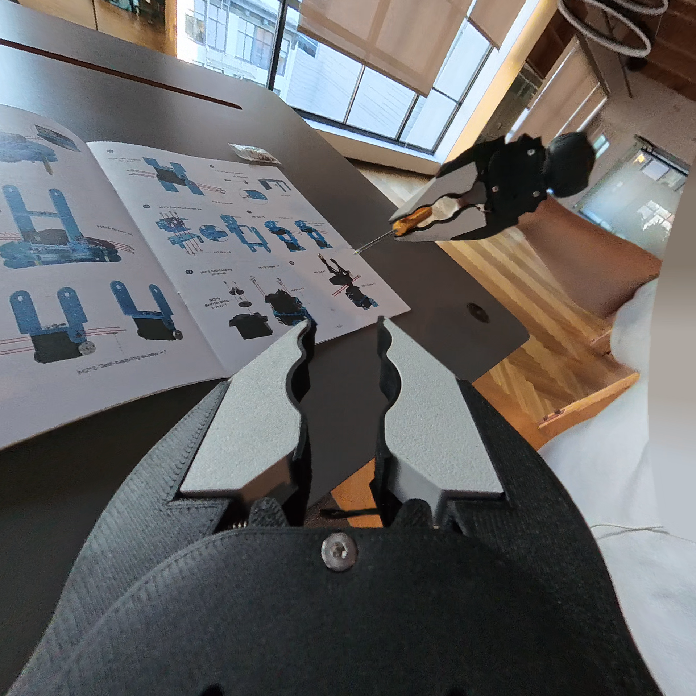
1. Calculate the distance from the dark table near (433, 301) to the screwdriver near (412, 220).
10 cm
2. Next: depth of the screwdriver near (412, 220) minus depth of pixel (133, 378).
19 cm
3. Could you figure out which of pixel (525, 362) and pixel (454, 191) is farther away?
pixel (525, 362)
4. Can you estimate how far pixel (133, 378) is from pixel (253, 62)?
426 cm
